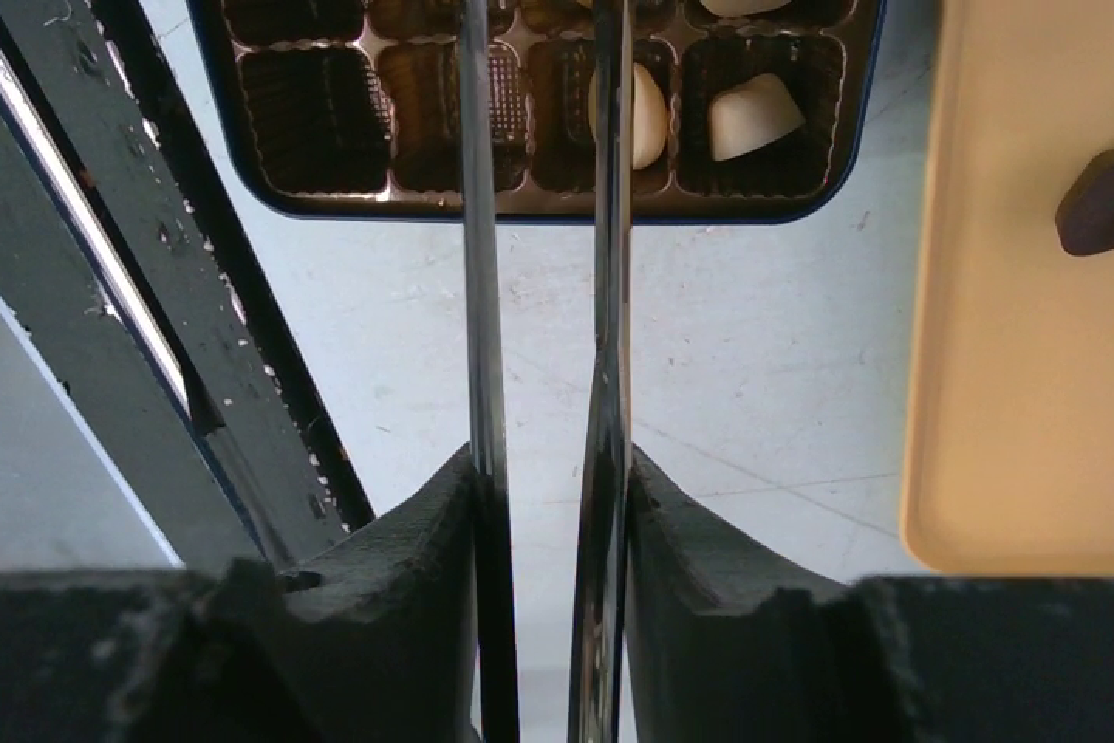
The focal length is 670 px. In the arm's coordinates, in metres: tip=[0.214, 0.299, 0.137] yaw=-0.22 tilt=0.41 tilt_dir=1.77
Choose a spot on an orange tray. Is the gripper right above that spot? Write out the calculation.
Orange tray: pixel (1054, 418)
Spot straight below the gripper: (607, 257)
Error right in the picture ≈ 0.181 m
Error up in the picture ≈ -0.059 m
Picture right, in the arm's axes = (cos(yaw), sin(yaw)) = (cos(-0.22), sin(-0.22)) = (0.976, -0.218)
Picture up, in the arm's axes = (-sin(yaw), cos(yaw)) = (0.218, 0.976)
Move = error right × picture right + error up × picture up = 0.181 × (0.976, -0.218) + (-0.059) × (0.218, 0.976) = (0.164, -0.097) m
Target = tip + move = (0.214, 0.299) + (0.164, -0.097) = (0.378, 0.202) m
Length of the move = √(0.164² + (-0.097)²) = 0.191 m
Lined up (within 0.02 m)? 0.191 ≥ 0.02, so no
